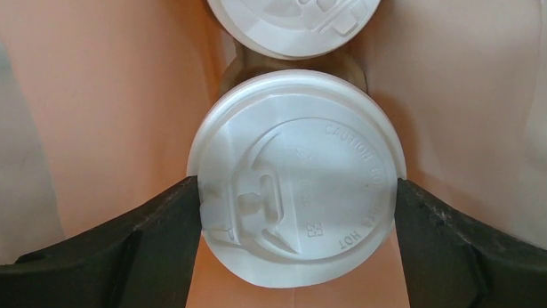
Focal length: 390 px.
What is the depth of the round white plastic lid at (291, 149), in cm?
15.7
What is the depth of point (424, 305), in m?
0.108
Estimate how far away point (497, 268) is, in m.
0.068
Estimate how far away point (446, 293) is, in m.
0.092
